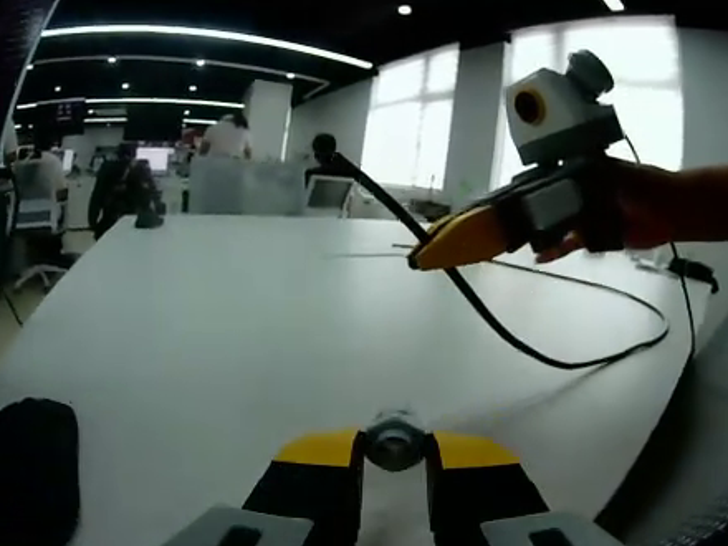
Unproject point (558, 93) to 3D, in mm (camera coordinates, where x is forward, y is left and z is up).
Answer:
(177, -121, 116)

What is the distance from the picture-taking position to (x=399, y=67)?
4084 millimetres

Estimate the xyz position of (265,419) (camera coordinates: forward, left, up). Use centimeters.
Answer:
(19.4, 6.1, -8.8)

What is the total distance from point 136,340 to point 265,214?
1061 mm

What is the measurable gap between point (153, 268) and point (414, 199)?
3.530 m

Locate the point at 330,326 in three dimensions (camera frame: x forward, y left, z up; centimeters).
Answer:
(34.4, 3.4, -5.3)

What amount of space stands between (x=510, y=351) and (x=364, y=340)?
0.145m

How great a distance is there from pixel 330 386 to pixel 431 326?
16.3cm

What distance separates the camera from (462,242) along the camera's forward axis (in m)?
0.175

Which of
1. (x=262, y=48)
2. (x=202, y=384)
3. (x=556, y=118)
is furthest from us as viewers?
(x=262, y=48)

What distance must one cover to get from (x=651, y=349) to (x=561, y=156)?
320 millimetres

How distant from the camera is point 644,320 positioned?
17.79 inches

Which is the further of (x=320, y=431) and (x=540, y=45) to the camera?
(x=540, y=45)

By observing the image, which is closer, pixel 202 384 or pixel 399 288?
pixel 202 384

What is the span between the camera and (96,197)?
2079 mm

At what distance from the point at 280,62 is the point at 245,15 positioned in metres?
1.428

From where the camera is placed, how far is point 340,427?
0.195 m

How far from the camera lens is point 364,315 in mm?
384

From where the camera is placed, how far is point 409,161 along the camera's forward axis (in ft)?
13.210

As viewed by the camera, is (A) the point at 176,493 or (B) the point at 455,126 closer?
(A) the point at 176,493

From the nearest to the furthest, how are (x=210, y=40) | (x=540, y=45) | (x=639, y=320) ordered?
(x=639, y=320)
(x=540, y=45)
(x=210, y=40)

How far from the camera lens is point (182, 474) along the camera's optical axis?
5.39 inches

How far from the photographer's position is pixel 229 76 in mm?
5367
